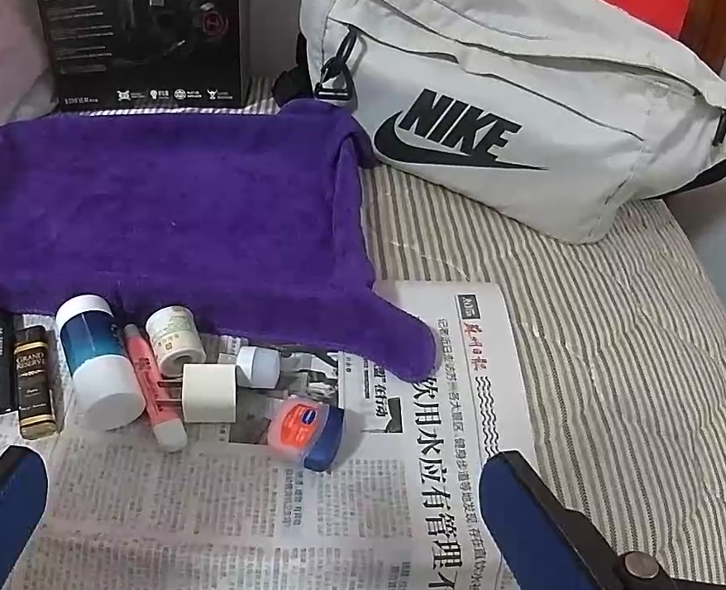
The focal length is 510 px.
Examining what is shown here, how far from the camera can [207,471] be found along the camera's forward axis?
0.806 feet

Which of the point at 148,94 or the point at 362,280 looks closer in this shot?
the point at 362,280

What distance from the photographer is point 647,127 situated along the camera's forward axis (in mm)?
330

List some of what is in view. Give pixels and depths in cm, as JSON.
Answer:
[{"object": "blue-and-white cylindrical bottle", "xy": [93, 361], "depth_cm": 23.9}, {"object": "white charger plug", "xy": [207, 394], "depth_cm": 24.9}]

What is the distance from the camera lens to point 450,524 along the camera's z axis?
0.24 metres

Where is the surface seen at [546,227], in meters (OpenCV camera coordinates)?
(0.157, -0.057, 0.410)

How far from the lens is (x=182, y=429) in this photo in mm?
249

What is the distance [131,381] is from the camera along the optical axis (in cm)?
24.4

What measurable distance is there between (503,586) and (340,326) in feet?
0.56

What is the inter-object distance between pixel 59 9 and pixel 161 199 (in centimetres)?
24.8

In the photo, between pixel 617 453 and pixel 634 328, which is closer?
pixel 617 453

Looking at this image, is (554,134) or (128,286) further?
(554,134)

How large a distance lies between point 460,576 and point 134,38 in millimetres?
519

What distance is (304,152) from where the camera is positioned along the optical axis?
422mm

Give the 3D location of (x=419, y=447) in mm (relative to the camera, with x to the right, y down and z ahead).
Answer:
(33, 83, 272)

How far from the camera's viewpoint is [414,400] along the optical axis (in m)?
0.29

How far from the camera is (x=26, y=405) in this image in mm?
238

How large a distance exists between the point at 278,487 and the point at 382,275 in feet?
0.55
